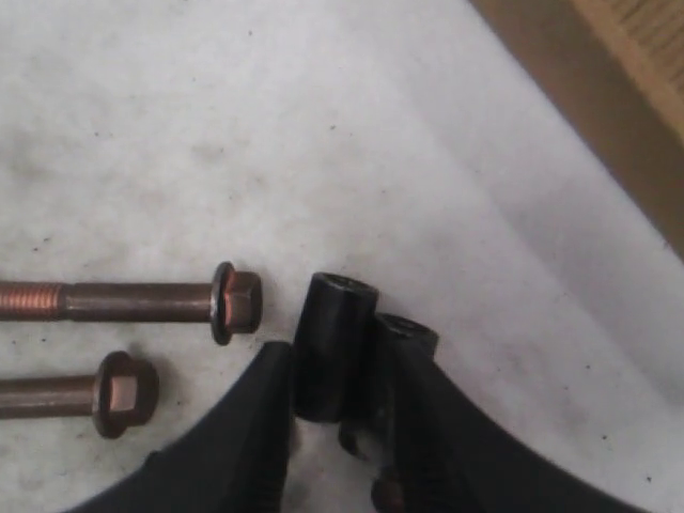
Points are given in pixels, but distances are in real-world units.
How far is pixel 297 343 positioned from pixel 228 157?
0.166ft

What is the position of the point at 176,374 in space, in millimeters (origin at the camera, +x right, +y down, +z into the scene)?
(-44, 38, 139)

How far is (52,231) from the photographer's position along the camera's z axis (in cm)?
13.3

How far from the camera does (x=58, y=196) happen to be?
13.3 cm

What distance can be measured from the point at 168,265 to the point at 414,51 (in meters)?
0.084

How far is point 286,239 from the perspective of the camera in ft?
0.453

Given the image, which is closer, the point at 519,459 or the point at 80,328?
the point at 519,459

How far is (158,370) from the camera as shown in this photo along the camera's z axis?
139mm

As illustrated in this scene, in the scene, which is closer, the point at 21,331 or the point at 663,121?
the point at 663,121

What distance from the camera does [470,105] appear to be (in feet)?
0.455

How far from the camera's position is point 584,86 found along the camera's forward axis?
122 mm

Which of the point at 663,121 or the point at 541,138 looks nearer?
the point at 663,121

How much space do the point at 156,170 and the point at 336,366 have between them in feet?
0.219

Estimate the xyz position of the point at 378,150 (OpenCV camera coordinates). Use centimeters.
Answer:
(0.9, -2.1, 13.8)

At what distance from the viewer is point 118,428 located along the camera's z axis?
0.127 metres

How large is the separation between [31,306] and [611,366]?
0.152 metres

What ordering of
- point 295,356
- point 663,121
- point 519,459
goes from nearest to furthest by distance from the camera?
point 519,459 < point 663,121 < point 295,356

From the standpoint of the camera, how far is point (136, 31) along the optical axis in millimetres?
131

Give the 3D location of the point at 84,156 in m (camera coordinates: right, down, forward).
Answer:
(-0.065, -0.019, 0.132)

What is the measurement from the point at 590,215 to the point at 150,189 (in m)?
0.117

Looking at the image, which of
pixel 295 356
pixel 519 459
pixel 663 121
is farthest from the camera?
pixel 295 356

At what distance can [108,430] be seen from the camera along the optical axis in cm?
12.5

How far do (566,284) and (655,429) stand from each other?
0.050 m
